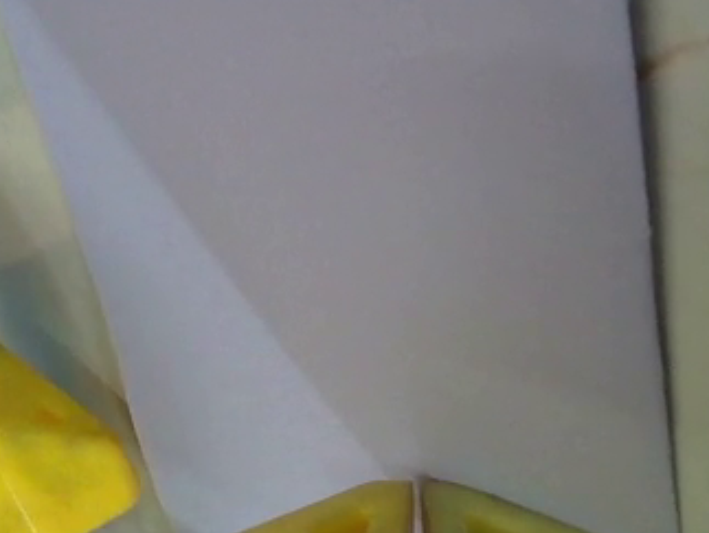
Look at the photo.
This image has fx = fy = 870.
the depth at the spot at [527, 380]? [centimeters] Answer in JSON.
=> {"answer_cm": 7.2}
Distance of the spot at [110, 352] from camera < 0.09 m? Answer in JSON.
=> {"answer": false}
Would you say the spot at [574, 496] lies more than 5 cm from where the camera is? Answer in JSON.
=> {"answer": true}
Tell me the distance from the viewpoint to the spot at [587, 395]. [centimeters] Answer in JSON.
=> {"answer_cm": 6.7}
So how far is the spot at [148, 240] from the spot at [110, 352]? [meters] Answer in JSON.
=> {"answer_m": 0.044}
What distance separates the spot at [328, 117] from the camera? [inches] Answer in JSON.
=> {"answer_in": 3.0}
